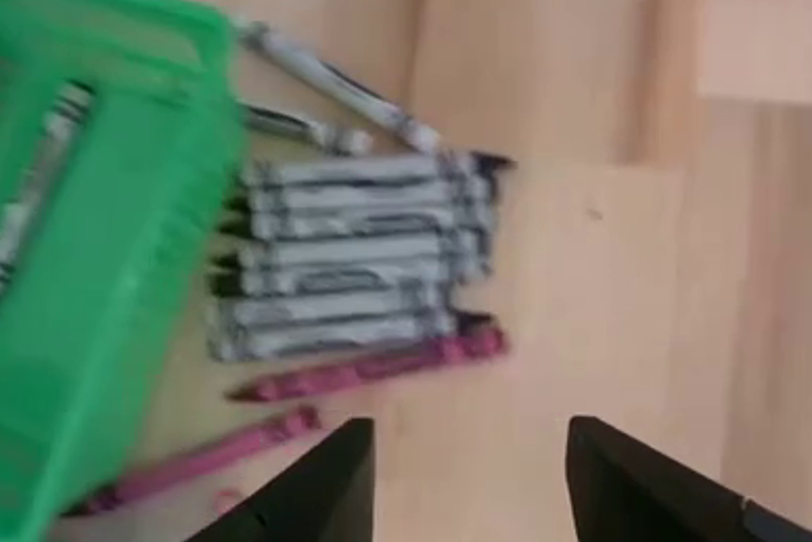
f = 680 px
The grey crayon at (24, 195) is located 7.9 inches from the end effector's fingertips.
